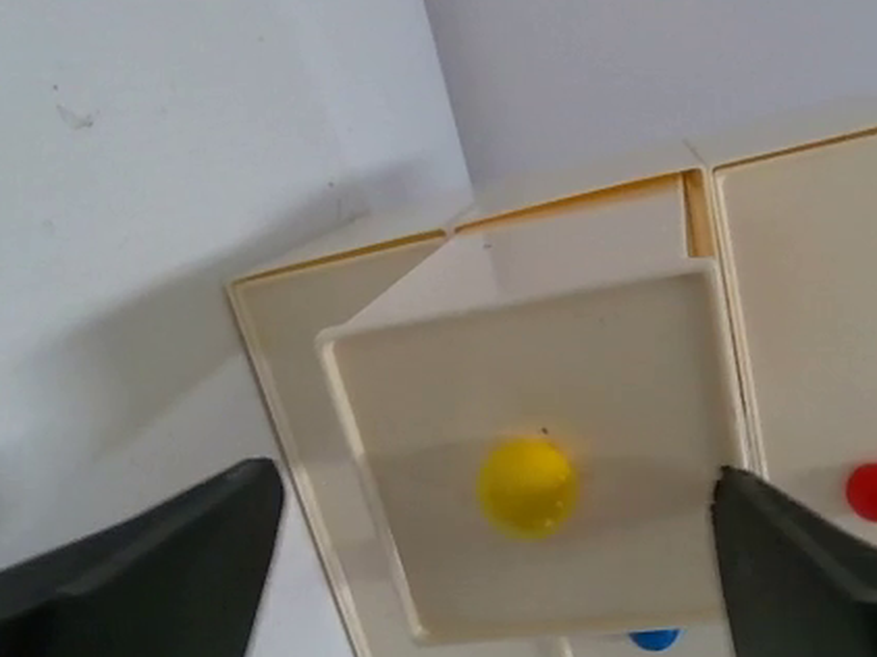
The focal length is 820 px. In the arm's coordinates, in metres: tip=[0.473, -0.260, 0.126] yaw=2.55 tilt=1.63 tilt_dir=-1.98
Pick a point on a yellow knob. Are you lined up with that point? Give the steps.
Yellow knob: pixel (528, 479)
Going straight down, the gripper lands at: (488, 483)
Offset right in the image ≈ 0.002 m
Offset up in the image ≈ 0.002 m
Image right, in the arm's axes = (cos(yaw), sin(yaw)) = (cos(2.55), sin(2.55)) = (-0.830, 0.558)
Image up, in the arm's axes = (-sin(yaw), cos(yaw)) = (-0.558, -0.830)
Move = offset right * image right + offset up * image up = 0.002 * (-0.830, 0.558) + 0.002 * (-0.558, -0.830) = (-0.003, -0.001) m
Goal = tip + move = (0.473, -0.260) + (-0.003, -0.001) = (0.470, -0.261) m
Length of the move = sqrt((-0.003)^2 + (-0.001)^2) = 0.003 m
Lined up (within 0.02 m)? 0.003 < 0.02, so yes
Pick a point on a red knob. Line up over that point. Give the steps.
Red knob: pixel (875, 487)
Going straight down, the gripper lands at: (488, 483)
Offset right in the image ≈ 0.112 m
Offset up in the image ≈ 0.077 m
Image right, in the arm's axes = (cos(yaw), sin(yaw)) = (cos(2.55), sin(2.55)) = (-0.830, 0.558)
Image up, in the arm's axes = (-sin(yaw), cos(yaw)) = (-0.558, -0.830)
Move = offset right * image right + offset up * image up = 0.112 * (-0.830, 0.558) + 0.077 * (-0.558, -0.830) = (-0.136, -0.001) m
Goal = tip + move = (0.473, -0.260) + (-0.136, -0.001) = (0.337, -0.261) m
Length of the move = sqrt((-0.136)^2 + (-0.001)^2) = 0.136 m
Lined up already (within 0.02 m)? 0.136 >= 0.02, so no
